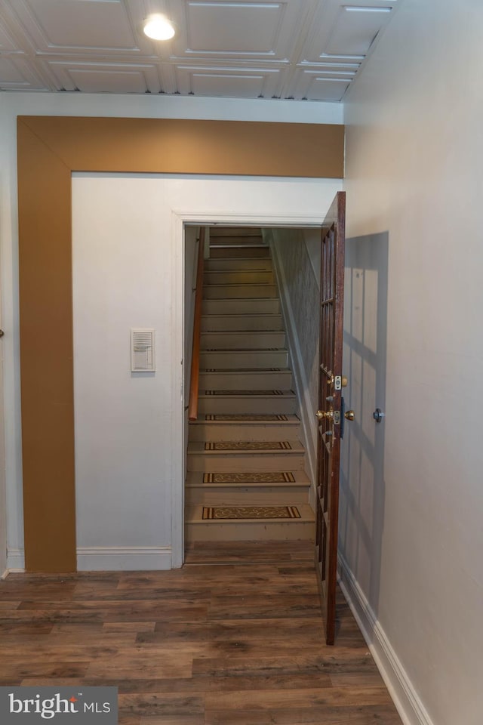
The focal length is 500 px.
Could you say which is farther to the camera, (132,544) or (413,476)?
(132,544)

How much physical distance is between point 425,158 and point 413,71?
0.37m

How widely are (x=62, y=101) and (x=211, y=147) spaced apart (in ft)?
2.77

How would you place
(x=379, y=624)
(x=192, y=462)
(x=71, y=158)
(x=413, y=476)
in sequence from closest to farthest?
(x=413, y=476) → (x=379, y=624) → (x=71, y=158) → (x=192, y=462)

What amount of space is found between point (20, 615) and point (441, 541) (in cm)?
203

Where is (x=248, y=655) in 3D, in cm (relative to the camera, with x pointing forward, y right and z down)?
(216, 3, 126)

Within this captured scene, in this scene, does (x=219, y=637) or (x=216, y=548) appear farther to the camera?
(x=216, y=548)

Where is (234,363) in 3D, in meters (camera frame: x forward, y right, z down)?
(4.72, -0.07, 0.01)

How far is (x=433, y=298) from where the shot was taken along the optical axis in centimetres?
163

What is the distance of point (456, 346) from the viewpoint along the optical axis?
147 centimetres

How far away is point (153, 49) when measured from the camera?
2.29 metres

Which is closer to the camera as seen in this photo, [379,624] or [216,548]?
[379,624]

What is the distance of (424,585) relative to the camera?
1692mm

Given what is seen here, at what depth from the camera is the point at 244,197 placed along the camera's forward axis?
2.84 m

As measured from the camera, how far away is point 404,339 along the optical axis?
1888 mm

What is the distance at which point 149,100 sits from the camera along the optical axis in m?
2.76

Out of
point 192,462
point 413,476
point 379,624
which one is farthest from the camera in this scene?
point 192,462

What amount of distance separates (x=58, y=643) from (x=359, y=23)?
294 centimetres

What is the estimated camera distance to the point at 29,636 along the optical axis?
2.29m

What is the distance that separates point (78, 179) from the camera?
2768 mm

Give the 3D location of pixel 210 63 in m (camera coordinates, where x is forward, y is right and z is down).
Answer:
(2.41, -0.15, -1.43)

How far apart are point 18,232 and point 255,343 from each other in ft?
8.56

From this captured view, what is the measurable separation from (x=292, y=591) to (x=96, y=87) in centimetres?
287
